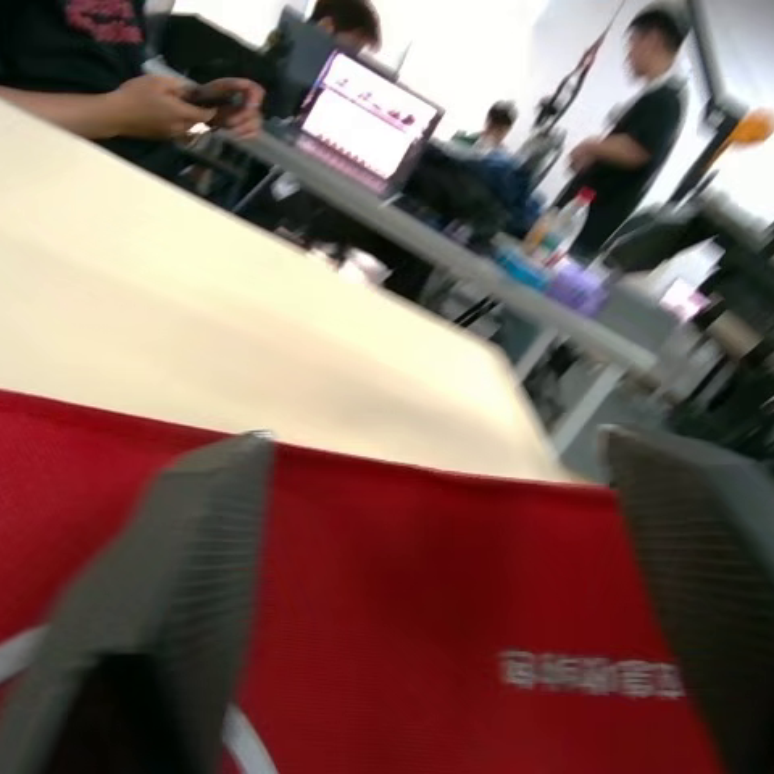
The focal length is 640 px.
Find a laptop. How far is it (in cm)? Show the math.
Location: (365, 124)
Opposite edges: (310, 94), (420, 157)
Span in the image = sqrt((420 - 310)^2 + (157 - 94)^2) = 127 px
Actual span: about 26.3 cm
Depth = focal length * actual span / span in the image = 640 * 26.3 / 127 = 132.5 cm
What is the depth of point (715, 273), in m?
0.261
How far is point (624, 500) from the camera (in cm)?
10.1
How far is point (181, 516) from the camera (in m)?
0.073
